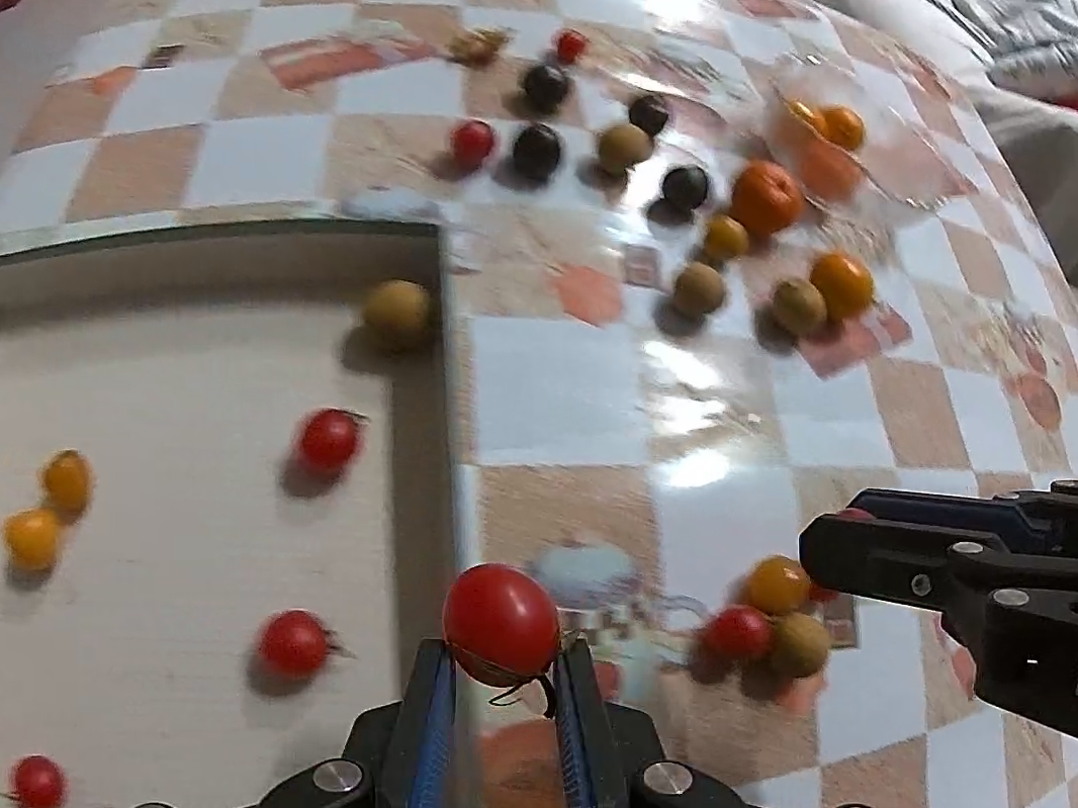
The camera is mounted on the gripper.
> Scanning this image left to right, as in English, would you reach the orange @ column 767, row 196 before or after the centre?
After.
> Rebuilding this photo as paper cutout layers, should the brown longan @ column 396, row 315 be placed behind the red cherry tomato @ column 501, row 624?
Yes.
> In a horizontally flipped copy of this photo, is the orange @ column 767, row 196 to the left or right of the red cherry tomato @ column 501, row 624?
Left.
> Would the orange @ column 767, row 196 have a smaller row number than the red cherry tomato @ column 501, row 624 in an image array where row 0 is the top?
Yes.
